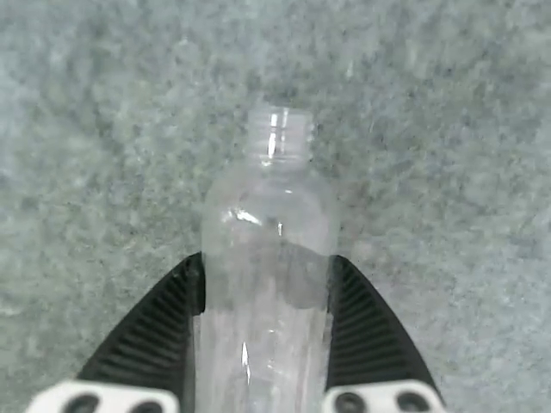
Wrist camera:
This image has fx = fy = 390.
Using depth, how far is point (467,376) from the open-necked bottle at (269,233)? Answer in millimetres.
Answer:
121 millimetres.
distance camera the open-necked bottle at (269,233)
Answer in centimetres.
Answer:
13.3 centimetres.
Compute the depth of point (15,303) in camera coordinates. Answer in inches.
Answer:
5.6 inches.
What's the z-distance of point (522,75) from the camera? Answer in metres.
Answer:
0.137 metres.
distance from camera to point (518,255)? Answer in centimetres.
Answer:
16.1 centimetres.
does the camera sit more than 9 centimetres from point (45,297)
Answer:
Yes.
